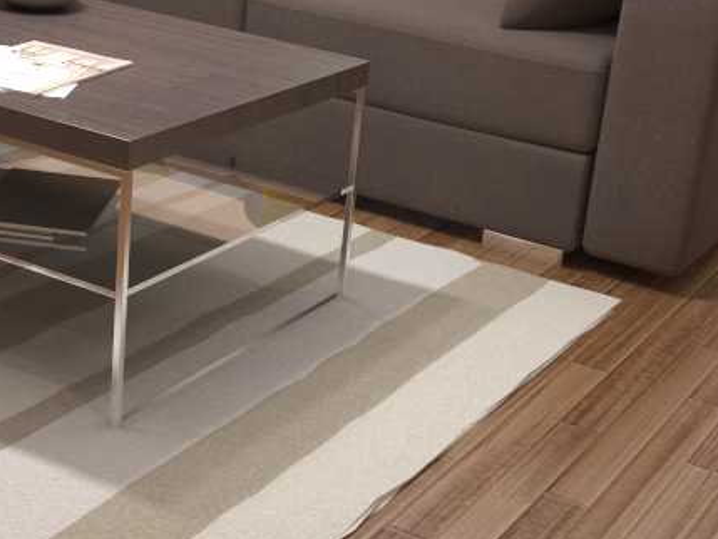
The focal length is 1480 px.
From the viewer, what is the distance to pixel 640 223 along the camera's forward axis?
3.60 metres

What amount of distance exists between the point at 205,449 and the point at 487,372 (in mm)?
709

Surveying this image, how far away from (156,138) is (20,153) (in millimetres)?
841

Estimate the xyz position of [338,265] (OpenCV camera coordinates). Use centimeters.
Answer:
(-5, -1, 360)

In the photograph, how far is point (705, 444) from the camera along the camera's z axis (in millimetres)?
2924

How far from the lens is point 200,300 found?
3.31 metres

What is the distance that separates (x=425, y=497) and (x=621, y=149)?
1.28m

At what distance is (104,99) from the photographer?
273 cm

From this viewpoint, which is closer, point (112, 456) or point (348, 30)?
point (112, 456)

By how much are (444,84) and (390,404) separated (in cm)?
111

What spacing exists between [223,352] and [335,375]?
243 mm

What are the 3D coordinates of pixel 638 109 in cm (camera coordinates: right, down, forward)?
(66, -38, 352)

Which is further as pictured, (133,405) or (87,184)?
(87,184)

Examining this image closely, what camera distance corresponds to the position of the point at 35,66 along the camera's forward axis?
287cm

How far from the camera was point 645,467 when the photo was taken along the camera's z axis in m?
2.81

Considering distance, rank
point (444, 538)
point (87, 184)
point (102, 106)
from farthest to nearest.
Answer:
point (87, 184) → point (102, 106) → point (444, 538)

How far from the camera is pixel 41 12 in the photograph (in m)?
3.34

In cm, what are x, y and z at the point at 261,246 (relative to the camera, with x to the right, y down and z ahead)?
(-24, -6, 366)

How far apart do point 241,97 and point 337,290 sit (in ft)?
2.32

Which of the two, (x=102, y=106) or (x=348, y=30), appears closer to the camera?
(x=102, y=106)

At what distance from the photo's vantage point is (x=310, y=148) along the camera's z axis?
3.99 m

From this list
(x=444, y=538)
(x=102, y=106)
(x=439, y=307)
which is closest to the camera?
(x=444, y=538)

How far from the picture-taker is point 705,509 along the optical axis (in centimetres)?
268
